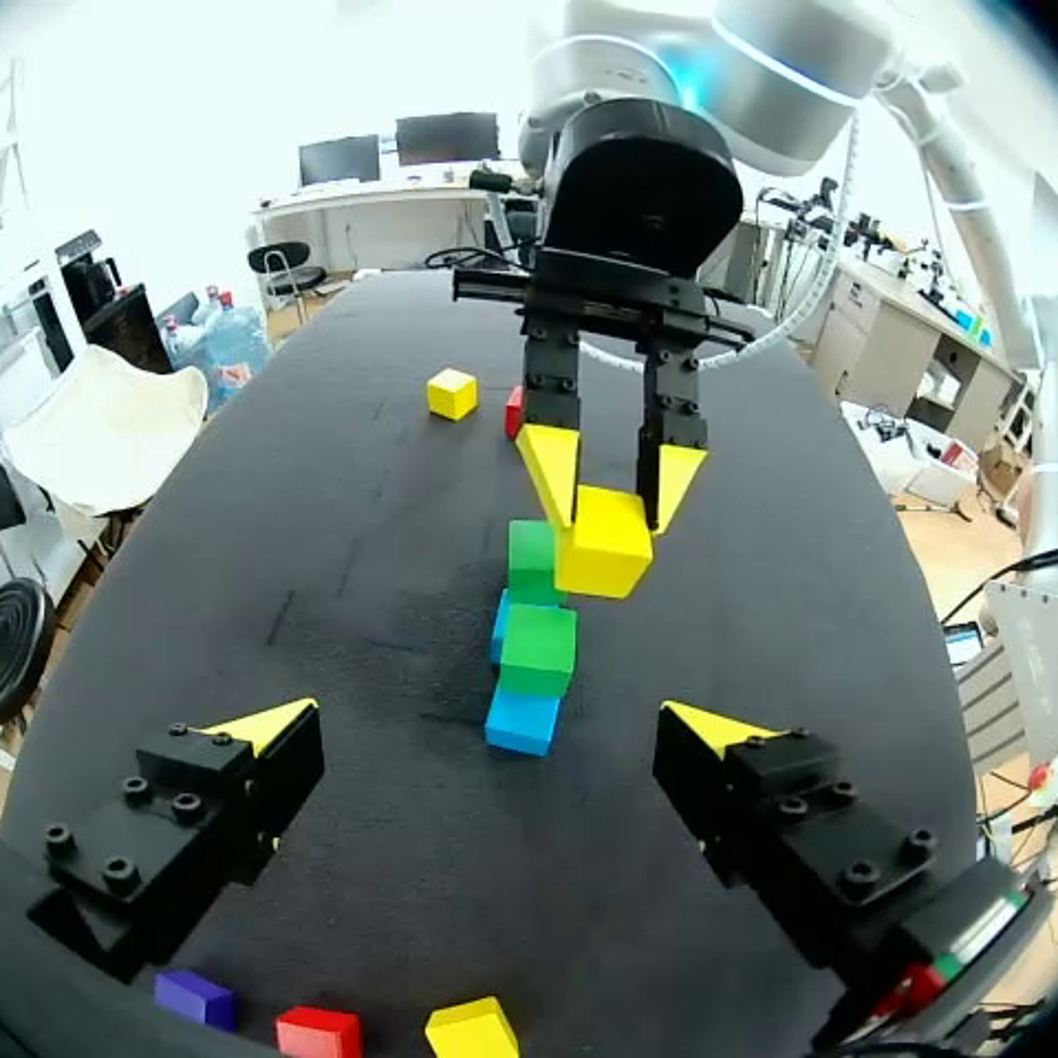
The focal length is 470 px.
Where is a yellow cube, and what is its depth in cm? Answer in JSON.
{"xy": [605, 549], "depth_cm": 16.4}
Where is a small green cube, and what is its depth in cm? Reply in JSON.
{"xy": [541, 638], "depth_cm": 19.4}
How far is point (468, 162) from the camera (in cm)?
210.3
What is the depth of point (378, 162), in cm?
219.3
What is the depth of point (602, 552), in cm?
16.5
